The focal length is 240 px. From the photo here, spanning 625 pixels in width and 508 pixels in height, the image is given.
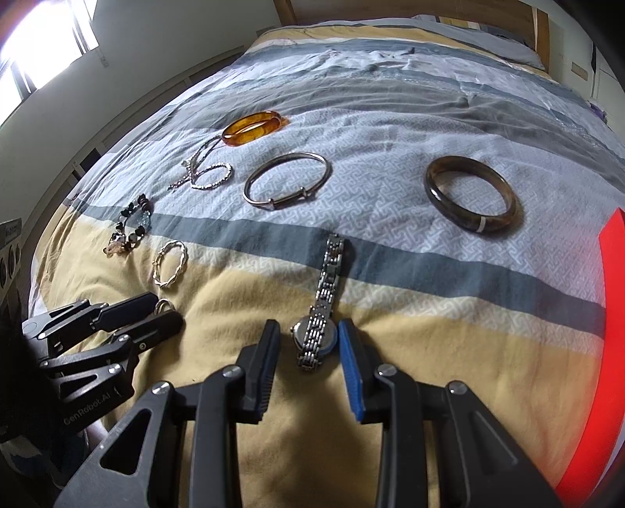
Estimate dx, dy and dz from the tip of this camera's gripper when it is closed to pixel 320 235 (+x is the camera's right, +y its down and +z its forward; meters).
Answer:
(0.006, -0.052, 0.011)

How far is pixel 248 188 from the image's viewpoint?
18.5 centimetres

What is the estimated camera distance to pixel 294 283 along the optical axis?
127 mm

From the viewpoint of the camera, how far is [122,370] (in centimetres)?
8.3

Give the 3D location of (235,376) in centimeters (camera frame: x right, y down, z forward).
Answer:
(-2.5, 3.8, 7.2)

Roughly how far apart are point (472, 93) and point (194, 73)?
174.4cm

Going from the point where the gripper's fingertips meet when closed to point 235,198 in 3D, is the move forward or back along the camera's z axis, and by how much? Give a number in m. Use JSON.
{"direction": "forward", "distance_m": 0.052}

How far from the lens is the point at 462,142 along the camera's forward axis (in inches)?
6.68

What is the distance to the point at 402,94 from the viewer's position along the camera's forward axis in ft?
0.801

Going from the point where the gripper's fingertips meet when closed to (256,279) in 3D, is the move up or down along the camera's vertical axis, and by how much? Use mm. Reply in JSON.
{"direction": "up", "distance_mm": 27}

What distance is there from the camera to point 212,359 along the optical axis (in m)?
0.110

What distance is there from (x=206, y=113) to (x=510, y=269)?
0.483 meters

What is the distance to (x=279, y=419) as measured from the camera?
0.292ft

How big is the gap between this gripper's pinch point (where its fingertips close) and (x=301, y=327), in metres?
0.019

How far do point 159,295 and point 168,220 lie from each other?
81mm

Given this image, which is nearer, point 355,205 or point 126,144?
point 355,205

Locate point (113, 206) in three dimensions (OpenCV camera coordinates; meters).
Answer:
(-0.278, -0.079, 0.250)

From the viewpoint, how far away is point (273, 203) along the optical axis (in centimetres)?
16.3

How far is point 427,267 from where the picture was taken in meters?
0.115

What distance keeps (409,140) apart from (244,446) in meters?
0.245

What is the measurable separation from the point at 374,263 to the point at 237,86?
56.0 centimetres

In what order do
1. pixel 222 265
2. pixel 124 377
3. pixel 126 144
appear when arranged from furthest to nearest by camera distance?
1. pixel 126 144
2. pixel 222 265
3. pixel 124 377

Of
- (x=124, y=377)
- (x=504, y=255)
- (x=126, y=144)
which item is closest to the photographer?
(x=124, y=377)

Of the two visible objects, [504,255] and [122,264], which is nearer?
[504,255]

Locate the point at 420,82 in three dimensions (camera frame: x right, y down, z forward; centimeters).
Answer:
(18.1, -29.4, 27.6)

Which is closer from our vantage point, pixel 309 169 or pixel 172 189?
pixel 309 169

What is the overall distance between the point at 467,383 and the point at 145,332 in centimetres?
17.3
